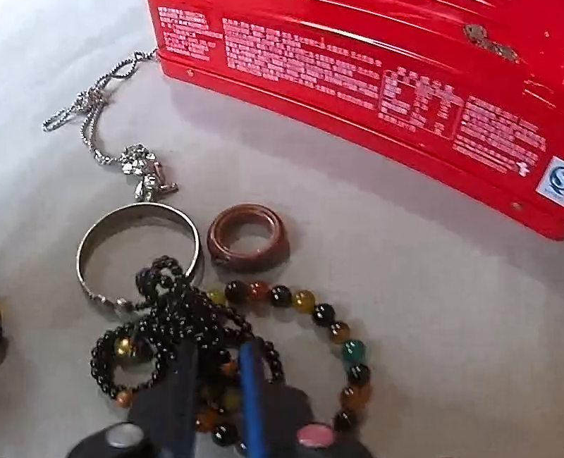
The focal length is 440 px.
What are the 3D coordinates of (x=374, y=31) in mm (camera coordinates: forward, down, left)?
(152, -76, -38)

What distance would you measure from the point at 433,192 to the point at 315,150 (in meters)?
0.056

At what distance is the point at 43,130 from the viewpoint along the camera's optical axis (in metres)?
0.208

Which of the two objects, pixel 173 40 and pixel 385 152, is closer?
pixel 385 152

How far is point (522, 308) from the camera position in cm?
14.5

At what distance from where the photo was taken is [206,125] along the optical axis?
0.206 metres

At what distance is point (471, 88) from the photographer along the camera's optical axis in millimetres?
145

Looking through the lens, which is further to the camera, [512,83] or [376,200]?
[376,200]

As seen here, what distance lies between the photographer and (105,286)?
0.150 metres

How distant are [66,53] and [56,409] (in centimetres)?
24.9

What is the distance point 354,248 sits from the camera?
6.36 inches

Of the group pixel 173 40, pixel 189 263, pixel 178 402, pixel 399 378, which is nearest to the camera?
pixel 178 402

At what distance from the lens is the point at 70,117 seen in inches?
8.46

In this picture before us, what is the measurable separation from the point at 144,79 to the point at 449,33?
0.717 ft

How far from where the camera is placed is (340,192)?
17.9 cm

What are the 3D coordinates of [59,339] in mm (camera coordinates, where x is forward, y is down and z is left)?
(135, 39, 78)

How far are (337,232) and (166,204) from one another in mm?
71
